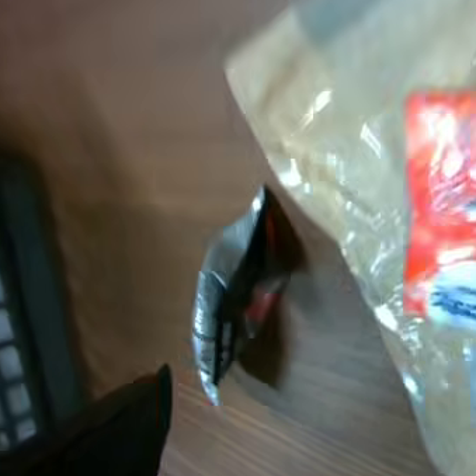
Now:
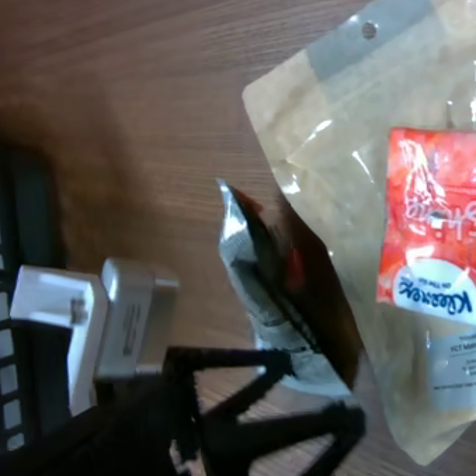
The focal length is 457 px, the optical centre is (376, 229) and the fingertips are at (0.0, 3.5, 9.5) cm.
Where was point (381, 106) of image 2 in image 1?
[392, 68]
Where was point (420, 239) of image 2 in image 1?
[456, 236]
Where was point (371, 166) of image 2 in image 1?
[385, 145]
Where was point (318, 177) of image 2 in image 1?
[321, 162]
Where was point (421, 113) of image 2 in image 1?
[445, 72]
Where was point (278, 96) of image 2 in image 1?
[266, 68]
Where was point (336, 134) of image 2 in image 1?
[339, 107]
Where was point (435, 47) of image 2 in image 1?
out of view
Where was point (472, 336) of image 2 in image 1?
out of view
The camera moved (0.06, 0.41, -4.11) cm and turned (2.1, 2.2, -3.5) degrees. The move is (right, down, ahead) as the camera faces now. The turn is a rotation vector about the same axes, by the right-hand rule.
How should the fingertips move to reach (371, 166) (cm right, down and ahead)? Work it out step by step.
In image 1: (385, 145)
Lens distortion: small
With the camera's turn undone = (385, 145) rotated by (-2.1, -2.2, 3.5) degrees = (372, 162)
Parallax in y = 162 - 166 = -4 px, too small to triangulate
Depth by eye ≈ 22.7 cm
Right of the camera = (x - centre x) × depth / focal length = (371 - 376) × 22.7 / 457 = -0.2 cm
Down from the camera = (y - centre y) × depth / focal length = (166 - 229) × 22.7 / 457 = -3.1 cm
Offset = (right, down, depth) - fingertips = (-0.2, -3.1, 22.7) - (0.0, 3.5, 9.5) = (-0.2, -6.6, 13.2) cm
If I closed now, would that point be between the fingertips? no
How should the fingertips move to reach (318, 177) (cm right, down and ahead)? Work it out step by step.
In image 1: (321, 162)
Lens distortion: small
With the camera's turn undone = (321, 162) rotated by (-2.1, -2.2, 3.5) degrees = (307, 175)
Parallax in x = 307 - 318 = -11 px
Pixels from centre = 307 - 376 = -69 px
Depth = (focal length × move right - pixels from centre × move ahead) / parallax = (457 × 0.06 - (-69) × (-4.11)) / (-11) = (27.42 - 283.59) / (-11) = -256.17 / (-11) = 23.3 cm
Right of the camera = (x - centre x) × depth / focal length = (318 - 376) × 23.3 / 457 = -3.0 cm
Down from the camera = (y - centre y) × depth / focal length = (177 - 229) × 23.3 / 457 = -2.7 cm
Offset = (right, down, depth) - fingertips = (-3.0, -2.7, 23.3) - (0.0, 3.5, 9.5) = (-3.0, -6.2, 13.8) cm
If I closed now, would that point be between the fingertips? no
